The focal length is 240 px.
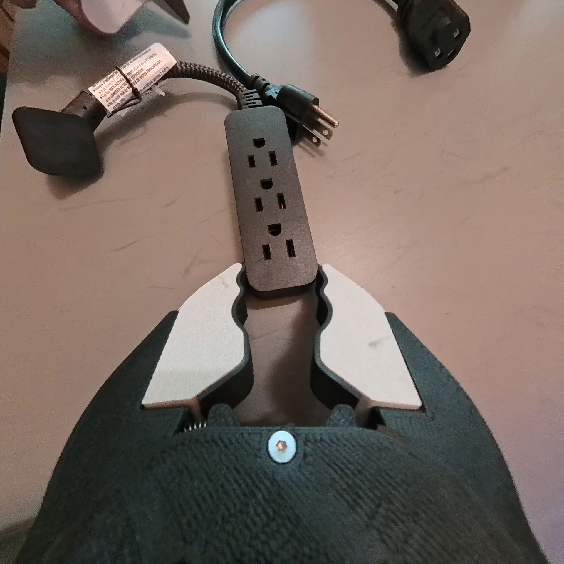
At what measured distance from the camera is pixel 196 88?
0.594 ft

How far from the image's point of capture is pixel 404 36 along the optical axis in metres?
0.197

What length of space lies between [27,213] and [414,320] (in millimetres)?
255

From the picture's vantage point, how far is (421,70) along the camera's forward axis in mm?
189

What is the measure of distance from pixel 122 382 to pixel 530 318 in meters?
0.211

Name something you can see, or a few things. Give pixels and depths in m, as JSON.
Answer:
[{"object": "power strip", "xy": [270, 198], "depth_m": 0.134}]

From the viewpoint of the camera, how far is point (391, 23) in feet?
0.658

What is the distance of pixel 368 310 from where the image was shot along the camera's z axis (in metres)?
0.093

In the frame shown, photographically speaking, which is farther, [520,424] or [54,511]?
[520,424]

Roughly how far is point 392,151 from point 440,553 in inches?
7.84

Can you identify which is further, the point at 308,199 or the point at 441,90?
the point at 441,90

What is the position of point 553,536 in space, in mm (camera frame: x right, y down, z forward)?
(136, 127, 118)

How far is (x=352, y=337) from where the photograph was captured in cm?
8.1

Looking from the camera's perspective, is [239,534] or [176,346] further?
[176,346]

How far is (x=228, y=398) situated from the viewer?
71 mm

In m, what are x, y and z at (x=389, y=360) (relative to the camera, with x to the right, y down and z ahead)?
(0.033, 0.024, 0.073)

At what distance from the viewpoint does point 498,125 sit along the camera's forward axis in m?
0.178

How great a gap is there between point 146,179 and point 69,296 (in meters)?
0.088
